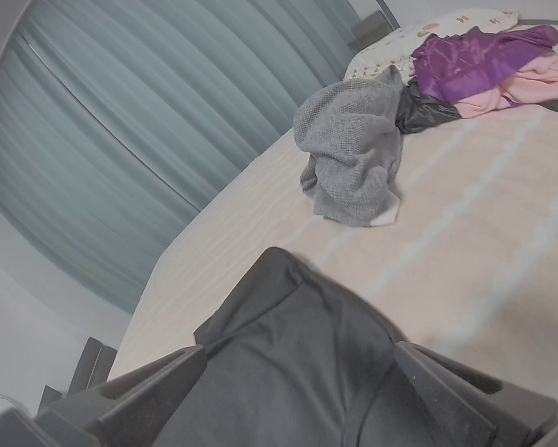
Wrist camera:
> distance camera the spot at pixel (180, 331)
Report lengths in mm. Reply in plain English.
The distance between the lens and the spot at pixel (180, 331) is 363 millimeters.
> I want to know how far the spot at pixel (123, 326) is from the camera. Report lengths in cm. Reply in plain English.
Relative to the camera, the spot at pixel (123, 326) sits at a depth of 187.9 centimeters.
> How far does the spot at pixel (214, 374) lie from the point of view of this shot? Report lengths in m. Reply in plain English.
In camera coordinates, the spot at pixel (214, 374) has a depth of 0.204 meters.
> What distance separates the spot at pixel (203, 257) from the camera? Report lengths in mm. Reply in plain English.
Measured from the camera, the spot at pixel (203, 257) is 559 millimeters away.
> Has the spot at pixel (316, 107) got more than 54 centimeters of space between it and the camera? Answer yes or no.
no
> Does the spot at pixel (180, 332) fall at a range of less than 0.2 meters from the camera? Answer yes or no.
no
